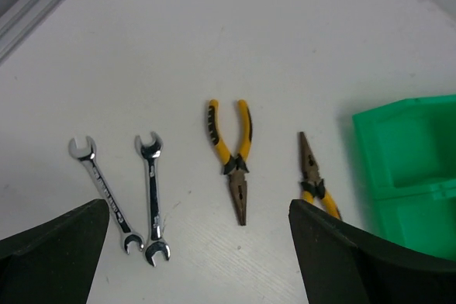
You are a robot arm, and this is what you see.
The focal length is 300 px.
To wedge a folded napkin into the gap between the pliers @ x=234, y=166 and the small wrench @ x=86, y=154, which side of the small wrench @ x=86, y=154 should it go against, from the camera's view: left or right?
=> right
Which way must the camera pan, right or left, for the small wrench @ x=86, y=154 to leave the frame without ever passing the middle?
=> right
